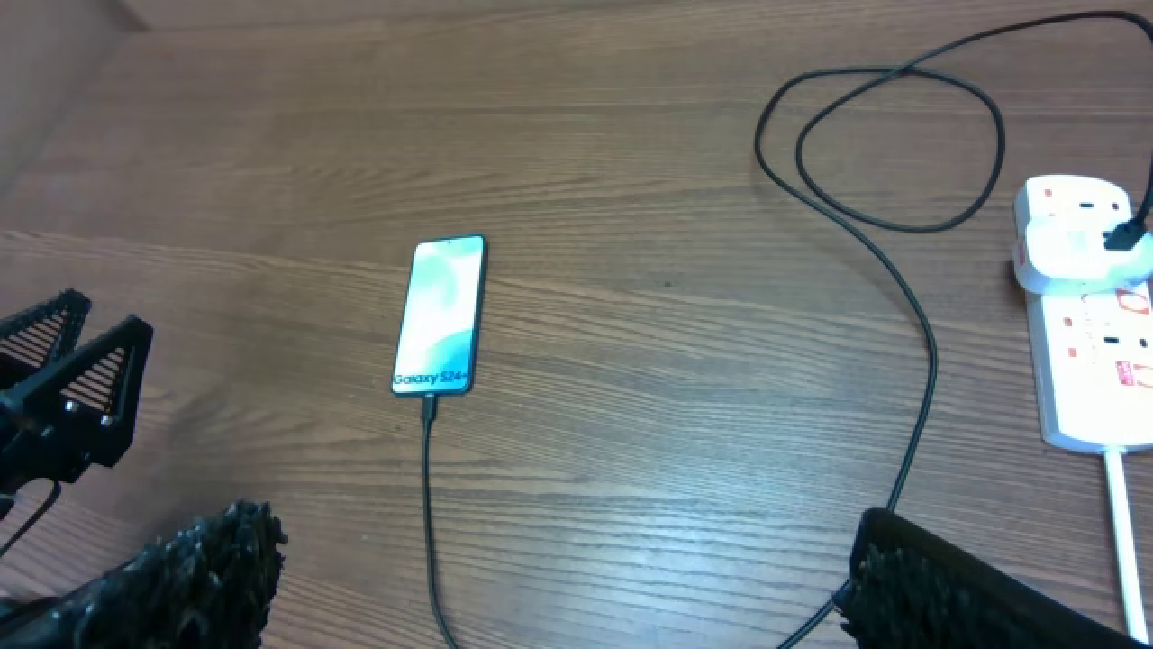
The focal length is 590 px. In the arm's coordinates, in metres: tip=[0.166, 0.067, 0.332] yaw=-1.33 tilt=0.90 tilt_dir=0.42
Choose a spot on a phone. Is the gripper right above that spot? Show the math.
Phone: pixel (435, 366)
Where the gripper would land: (680, 587)
Gap right in the image ≈ -0.200 m
Gap up in the image ≈ 0.175 m
Image right, in the arm's axes = (cos(yaw), sin(yaw)) = (cos(-1.33), sin(-1.33)) = (0.238, -0.971)
Image up, in the arm's axes = (-sin(yaw), cos(yaw)) = (0.971, 0.238)
Move = gap right × image right + gap up × image up = -0.200 × (0.238, -0.971) + 0.175 × (0.971, 0.238) = (0.122, 0.236) m
Goal = tip + move = (0.166, 0.067) + (0.122, 0.236) = (0.288, 0.303) m
Distance to move = √(0.122² + 0.236²) = 0.266 m
Lined up (within 0.02 m)? 0.266 ≥ 0.02, so no
